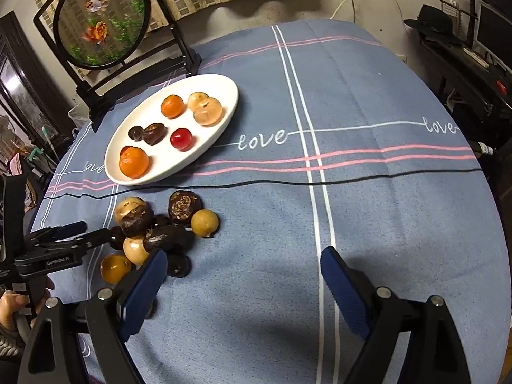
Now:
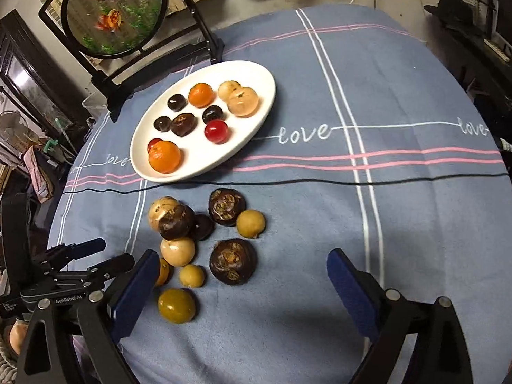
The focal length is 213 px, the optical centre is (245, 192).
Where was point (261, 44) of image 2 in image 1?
[234, 58]
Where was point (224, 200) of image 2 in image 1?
[181, 201]
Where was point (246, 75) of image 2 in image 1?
[213, 87]
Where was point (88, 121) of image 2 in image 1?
[73, 132]
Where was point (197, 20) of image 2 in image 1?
[176, 36]
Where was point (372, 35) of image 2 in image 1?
[341, 46]
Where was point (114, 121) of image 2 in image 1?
[95, 131]
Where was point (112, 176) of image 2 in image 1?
[88, 182]
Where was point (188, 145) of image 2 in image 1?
[156, 152]
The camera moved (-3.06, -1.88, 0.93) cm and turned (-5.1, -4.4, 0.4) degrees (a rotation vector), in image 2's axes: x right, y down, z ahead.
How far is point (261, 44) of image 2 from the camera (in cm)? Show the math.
Same point in image 1: (234, 58)
Lens distortion: too large to triangulate
Depth ≈ 37.5 cm
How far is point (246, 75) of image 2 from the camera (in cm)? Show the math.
Same point in image 1: (213, 87)
Lens distortion: too large to triangulate
Depth ≈ 31.8 cm
